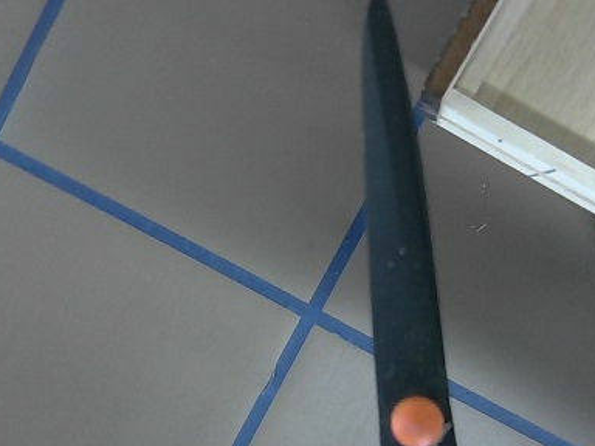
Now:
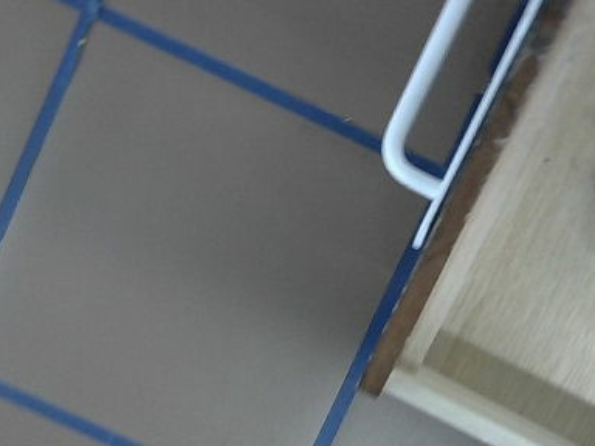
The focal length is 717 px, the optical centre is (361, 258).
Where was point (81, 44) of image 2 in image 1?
out of view
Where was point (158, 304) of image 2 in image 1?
[202, 97]
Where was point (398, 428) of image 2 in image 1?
hidden
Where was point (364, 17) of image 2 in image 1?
out of view
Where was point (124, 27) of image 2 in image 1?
out of view
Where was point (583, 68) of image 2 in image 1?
out of view
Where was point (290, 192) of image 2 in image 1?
out of view
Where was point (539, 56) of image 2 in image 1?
out of view
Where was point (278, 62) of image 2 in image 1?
out of view
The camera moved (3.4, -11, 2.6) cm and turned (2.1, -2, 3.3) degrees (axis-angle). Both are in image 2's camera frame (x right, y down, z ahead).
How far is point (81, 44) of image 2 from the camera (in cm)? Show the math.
Same point in image 1: out of view, so can't triangulate
Estimated depth ≈ 43.8 cm
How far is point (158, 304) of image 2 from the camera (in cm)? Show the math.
Same point in image 1: (202, 97)
Lens distortion: small
Without the rotation = (202, 97) rotated by (-2.1, 2, -3.3) degrees = (221, 134)
Disparity in y = 134 − 304 = -170 px
Pixels from centre = 134 − 258 = -124 px
Depth = (focal length × move down − pixels from centre × move ahead) ÷ disparity = (717 × (-11) − (-124) × 2.6) ÷ (-170) = (-7887 − (-322.4)) ÷ (-170) = -7564.6 ÷ (-170) = 44.5 cm
